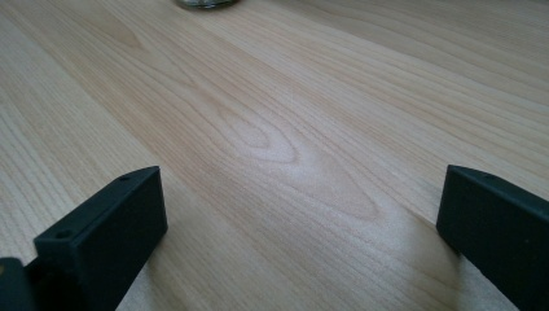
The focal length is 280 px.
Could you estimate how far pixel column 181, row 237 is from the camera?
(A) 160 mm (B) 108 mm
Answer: (B)
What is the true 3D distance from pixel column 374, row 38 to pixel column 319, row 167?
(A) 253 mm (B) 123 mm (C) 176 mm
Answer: (B)
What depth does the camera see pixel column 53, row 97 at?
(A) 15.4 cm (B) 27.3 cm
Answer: (A)
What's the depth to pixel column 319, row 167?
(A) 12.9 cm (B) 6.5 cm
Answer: (A)
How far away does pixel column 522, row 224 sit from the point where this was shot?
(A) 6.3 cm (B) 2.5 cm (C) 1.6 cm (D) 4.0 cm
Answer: (A)
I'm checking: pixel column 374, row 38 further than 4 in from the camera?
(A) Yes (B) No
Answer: (A)
